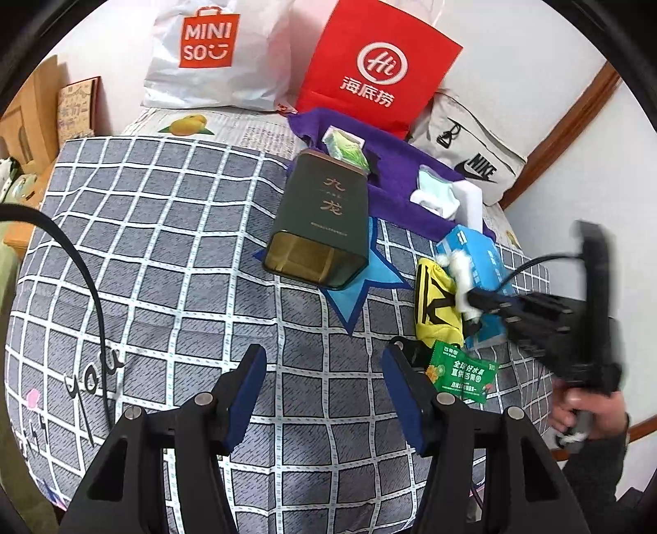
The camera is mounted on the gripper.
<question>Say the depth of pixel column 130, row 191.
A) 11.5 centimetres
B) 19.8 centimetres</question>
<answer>B) 19.8 centimetres</answer>
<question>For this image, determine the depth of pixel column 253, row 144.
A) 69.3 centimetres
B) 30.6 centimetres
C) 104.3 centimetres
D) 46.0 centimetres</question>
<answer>B) 30.6 centimetres</answer>
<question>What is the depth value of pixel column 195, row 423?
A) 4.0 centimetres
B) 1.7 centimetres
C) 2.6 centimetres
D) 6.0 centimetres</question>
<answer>D) 6.0 centimetres</answer>
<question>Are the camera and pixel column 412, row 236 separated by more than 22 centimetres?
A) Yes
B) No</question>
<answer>A) Yes</answer>
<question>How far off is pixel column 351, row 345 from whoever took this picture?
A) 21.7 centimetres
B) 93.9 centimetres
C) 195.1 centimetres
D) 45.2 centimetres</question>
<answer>A) 21.7 centimetres</answer>
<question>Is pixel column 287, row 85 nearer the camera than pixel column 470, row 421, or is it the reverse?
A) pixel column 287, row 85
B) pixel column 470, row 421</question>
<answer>B) pixel column 470, row 421</answer>
